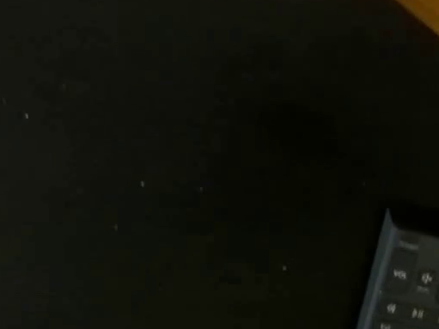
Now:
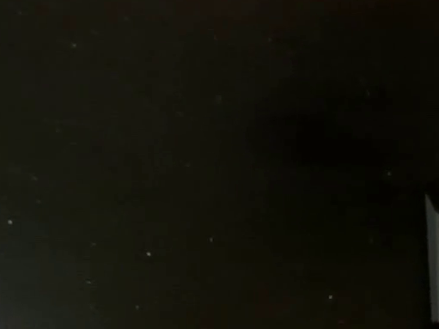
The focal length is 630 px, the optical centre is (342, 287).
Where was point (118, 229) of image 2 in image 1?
[123, 154]
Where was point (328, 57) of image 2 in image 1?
[347, 74]
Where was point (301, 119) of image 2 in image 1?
[309, 116]
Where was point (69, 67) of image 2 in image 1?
[130, 4]
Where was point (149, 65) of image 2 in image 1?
[200, 28]
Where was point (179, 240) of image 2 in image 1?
[173, 180]
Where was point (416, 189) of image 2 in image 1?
[380, 201]
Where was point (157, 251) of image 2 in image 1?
[151, 184]
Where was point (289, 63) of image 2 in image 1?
[315, 67]
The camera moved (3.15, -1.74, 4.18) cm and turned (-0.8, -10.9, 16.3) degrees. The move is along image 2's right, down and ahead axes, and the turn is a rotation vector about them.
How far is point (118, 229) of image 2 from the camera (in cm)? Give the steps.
Match in image 1: (123, 154)
Lens distortion: small
Corrected for the turn = (123, 154) rotated by (0.8, 10.9, -16.3) degrees = (221, 199)
Shift in x = 221 − 118 = 103 px
Pixels from centre = 221 − 342 = -121 px
Depth = (focal length × move right − pixels from centre × move ahead) ÷ shift = (630 × 3.15 − (-121) × 4.18) ÷ 103 = (1984.5 − (-505.78)) ÷ 103 = 2490.28 ÷ 103 = 24.2 cm
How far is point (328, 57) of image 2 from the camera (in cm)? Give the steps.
Match in image 1: (347, 74)
Lens distortion: small
Corrected for the turn = (347, 74) rotated by (0.8, 10.9, -16.3) degrees = (404, 52)
Shift in x = 404 − 328 = 76 px
Pixels from centre = 404 − 342 = 62 px
Depth = (focal length × move right − pixels from centre × move ahead) ÷ shift = (630 × 3.15 − 62 × 4.18) ÷ 76 = (1984.5 − 259.16) ÷ 76 = 1725.34 ÷ 76 = 22.7 cm
